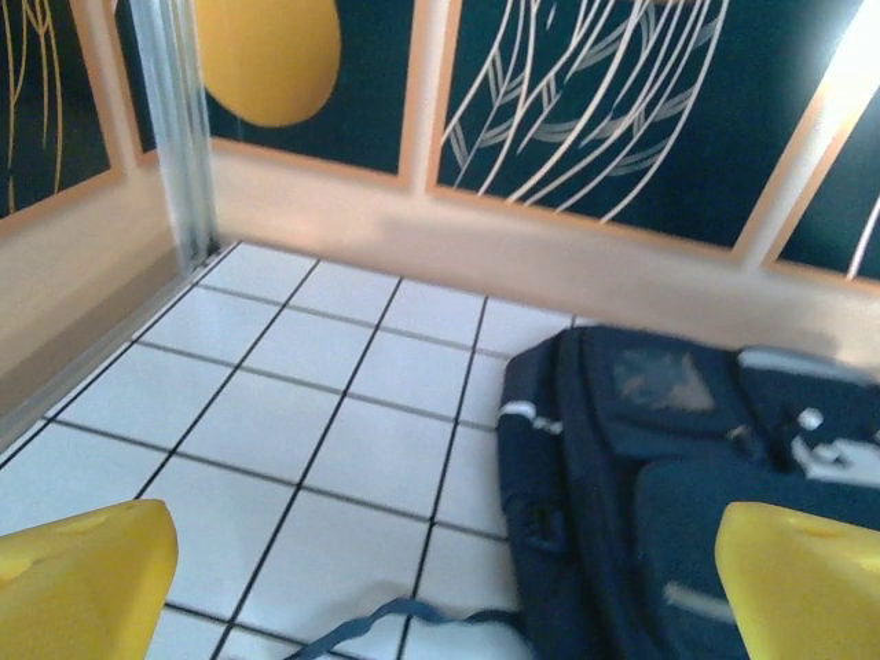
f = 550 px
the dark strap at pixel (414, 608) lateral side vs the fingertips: Left.
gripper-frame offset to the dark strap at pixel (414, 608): Left 16 mm / down 225 mm / forward 153 mm.
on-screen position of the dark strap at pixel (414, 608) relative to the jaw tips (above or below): Below.
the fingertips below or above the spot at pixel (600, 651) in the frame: Above.
